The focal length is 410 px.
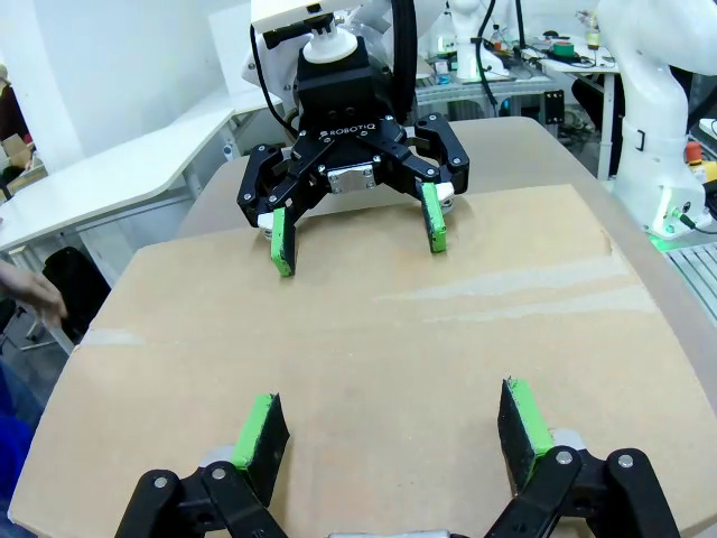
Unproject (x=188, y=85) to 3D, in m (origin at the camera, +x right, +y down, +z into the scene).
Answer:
(-1.013, -1.130, 2.101)

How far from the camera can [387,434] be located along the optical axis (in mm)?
143

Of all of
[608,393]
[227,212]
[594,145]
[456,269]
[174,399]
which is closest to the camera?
[608,393]

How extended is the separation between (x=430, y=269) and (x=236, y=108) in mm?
1575

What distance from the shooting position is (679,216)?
0.52m

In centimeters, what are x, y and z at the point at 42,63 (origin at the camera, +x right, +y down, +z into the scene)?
(-121.8, -81.5, 105.8)

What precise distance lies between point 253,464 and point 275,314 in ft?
0.36

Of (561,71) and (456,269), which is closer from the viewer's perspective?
(456,269)

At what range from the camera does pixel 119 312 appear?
0.764ft

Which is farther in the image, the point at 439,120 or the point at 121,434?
the point at 439,120

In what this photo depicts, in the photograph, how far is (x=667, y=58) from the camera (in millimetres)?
390

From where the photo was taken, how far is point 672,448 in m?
0.11

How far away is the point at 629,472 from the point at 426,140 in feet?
0.80

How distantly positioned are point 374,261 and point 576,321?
12.1 centimetres

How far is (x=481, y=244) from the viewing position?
0.24m

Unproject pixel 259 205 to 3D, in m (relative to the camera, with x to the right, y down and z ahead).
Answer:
(-0.065, -0.046, 0.259)

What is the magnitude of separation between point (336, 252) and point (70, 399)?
18.5 centimetres

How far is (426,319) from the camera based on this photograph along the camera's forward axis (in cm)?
18.6

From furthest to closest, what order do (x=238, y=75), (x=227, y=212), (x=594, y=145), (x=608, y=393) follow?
(x=594, y=145) → (x=238, y=75) → (x=227, y=212) → (x=608, y=393)

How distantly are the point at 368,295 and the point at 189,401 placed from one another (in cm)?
10.6

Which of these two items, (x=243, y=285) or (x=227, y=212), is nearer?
(x=243, y=285)

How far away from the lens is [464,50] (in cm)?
134.8

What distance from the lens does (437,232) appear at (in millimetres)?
227
